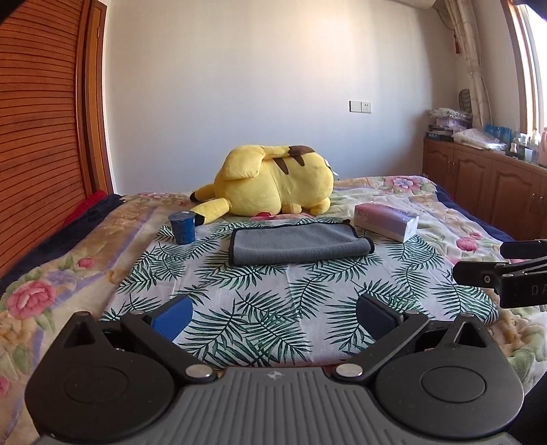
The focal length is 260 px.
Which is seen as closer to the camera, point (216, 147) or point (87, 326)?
point (87, 326)

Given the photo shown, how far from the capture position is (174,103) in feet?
4.968

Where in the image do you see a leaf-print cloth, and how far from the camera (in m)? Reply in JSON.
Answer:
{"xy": [274, 308], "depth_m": 0.372}

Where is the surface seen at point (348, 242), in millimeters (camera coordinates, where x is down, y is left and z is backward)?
(12, -149, -509)

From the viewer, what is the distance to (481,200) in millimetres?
1181

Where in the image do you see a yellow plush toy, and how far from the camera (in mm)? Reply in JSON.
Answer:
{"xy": [274, 181], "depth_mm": 776}

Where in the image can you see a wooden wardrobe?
[37,136]

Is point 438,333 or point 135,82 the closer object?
point 438,333

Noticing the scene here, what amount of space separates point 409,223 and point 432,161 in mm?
1529

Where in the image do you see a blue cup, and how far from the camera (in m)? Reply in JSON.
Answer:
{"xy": [182, 227], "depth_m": 0.562}

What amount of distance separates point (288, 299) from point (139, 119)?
1.804m

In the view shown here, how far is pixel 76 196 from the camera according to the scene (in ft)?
2.287

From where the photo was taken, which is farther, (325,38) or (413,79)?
(413,79)

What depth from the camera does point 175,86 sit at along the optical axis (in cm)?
146.1

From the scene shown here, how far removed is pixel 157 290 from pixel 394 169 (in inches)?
75.35

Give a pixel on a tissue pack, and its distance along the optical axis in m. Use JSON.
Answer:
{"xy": [386, 221], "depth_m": 0.576}

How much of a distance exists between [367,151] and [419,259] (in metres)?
1.494

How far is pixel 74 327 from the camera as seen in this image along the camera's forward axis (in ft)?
0.227

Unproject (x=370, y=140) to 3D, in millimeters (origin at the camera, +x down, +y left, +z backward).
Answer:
(-723, -702, -1715)

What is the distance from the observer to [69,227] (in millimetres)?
587

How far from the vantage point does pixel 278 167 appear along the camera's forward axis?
78.4 cm

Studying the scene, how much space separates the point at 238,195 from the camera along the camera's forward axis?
0.744 m
